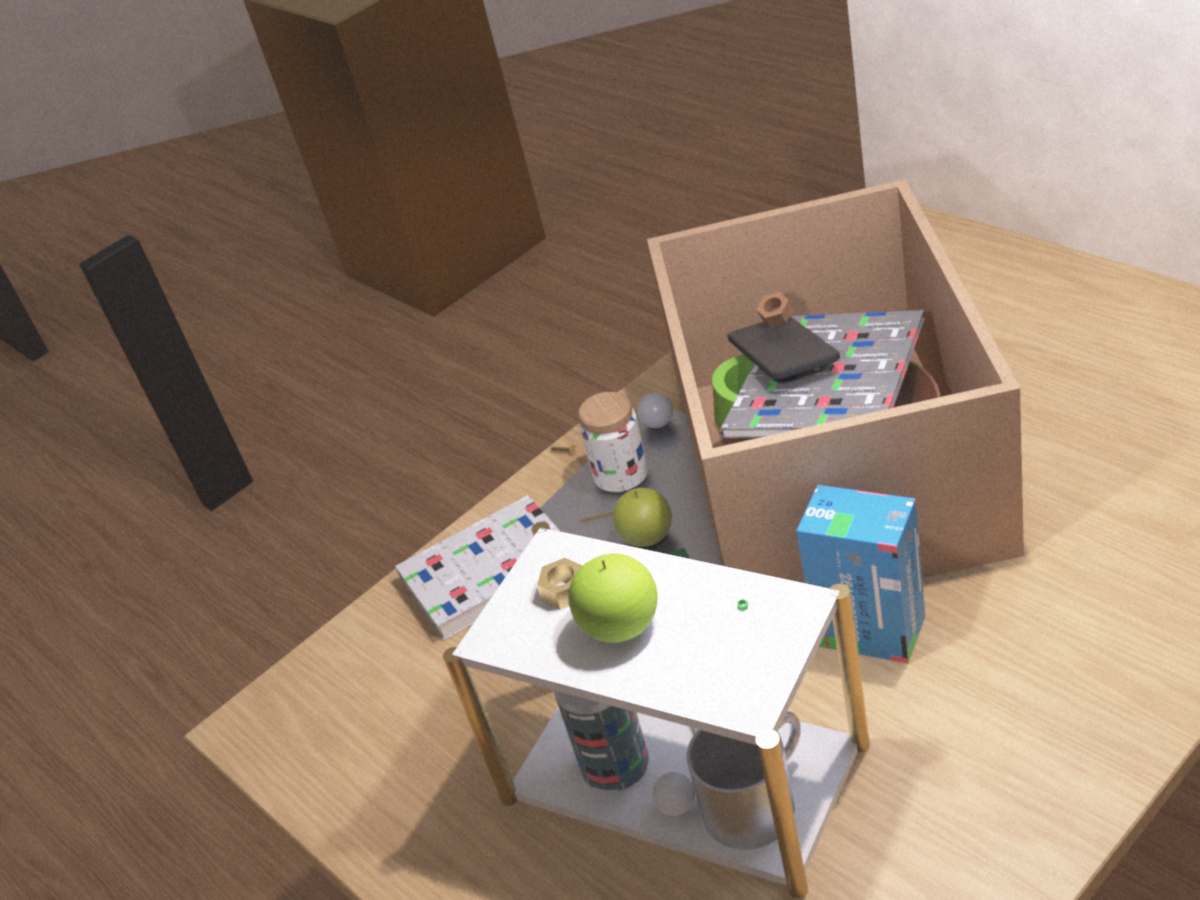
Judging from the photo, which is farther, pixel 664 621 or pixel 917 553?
pixel 917 553

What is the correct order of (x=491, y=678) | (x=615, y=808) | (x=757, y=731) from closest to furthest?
1. (x=757, y=731)
2. (x=615, y=808)
3. (x=491, y=678)

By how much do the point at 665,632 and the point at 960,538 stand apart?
391 millimetres

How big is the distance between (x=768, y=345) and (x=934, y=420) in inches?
9.99

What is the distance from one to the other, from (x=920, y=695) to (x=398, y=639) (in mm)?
557

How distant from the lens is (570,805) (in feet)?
4.42

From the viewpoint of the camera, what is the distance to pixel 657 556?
1292mm

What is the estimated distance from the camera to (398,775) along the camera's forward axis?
4.695 feet

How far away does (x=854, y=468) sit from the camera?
1384 millimetres

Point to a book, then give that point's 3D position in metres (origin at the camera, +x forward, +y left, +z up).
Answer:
(834, 384), at (1.490, -0.240, 0.067)

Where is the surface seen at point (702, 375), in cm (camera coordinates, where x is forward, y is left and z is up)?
(178.2, -12.5, 9.1)

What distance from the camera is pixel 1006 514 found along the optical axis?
1.44m

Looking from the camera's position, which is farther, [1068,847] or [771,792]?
[1068,847]

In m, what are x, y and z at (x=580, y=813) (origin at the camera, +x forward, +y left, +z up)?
(1.338, 0.018, -0.334)

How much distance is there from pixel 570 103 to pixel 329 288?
92.3 cm

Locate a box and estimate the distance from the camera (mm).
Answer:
[868,563], 1336 mm

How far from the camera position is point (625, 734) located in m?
1.30

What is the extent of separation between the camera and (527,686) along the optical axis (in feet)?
4.87

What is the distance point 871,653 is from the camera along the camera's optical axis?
4.658 feet
